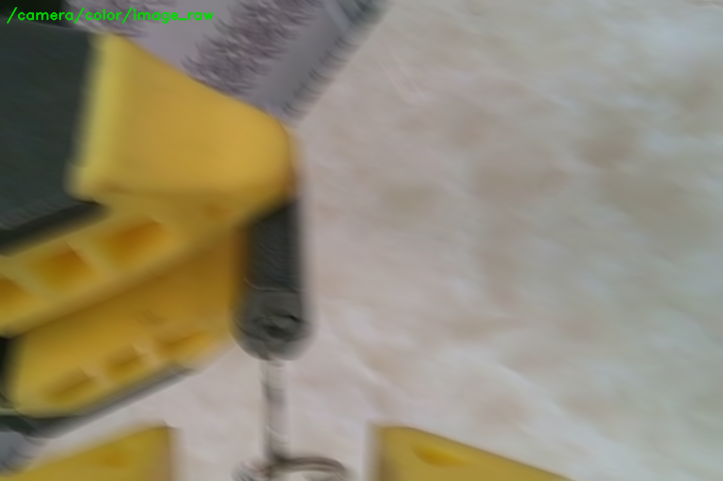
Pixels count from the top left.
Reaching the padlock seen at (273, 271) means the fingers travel 0 mm to the left, 21 mm up and 19 mm forward.
